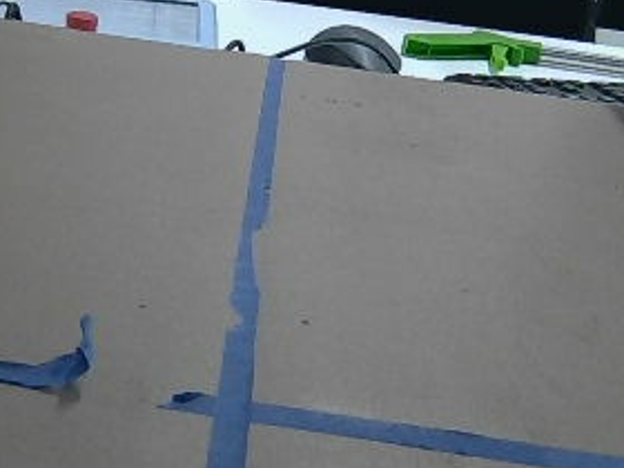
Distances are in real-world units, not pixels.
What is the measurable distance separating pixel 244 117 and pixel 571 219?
175mm

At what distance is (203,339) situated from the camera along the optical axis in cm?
32.9

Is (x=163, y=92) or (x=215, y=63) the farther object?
(x=215, y=63)

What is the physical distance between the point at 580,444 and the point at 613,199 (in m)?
0.23

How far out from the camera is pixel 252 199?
444mm

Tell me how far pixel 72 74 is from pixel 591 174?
282 millimetres

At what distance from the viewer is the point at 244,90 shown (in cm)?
59.0

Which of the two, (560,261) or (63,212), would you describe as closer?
(63,212)

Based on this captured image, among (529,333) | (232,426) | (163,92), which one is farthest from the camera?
(163,92)

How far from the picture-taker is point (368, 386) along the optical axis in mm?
322

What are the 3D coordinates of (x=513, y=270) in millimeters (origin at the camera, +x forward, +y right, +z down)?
(420, 79, 15)

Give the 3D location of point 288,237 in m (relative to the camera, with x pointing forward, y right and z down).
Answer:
(0.416, -0.010, 0.001)

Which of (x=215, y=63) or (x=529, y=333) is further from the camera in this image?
(x=215, y=63)

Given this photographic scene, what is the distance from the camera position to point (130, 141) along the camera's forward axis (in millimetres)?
485

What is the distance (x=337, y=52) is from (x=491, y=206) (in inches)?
23.27

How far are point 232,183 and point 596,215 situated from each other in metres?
0.17

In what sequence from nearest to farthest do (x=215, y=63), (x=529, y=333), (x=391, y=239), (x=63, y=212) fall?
1. (x=529, y=333)
2. (x=63, y=212)
3. (x=391, y=239)
4. (x=215, y=63)

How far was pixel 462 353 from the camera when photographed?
352 millimetres

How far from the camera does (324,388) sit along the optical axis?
316mm

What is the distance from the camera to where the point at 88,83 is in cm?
55.9

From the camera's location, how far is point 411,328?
1.187 feet

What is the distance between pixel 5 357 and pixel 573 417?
6.86 inches

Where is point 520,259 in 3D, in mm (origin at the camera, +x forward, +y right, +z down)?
(433, 84, 11)
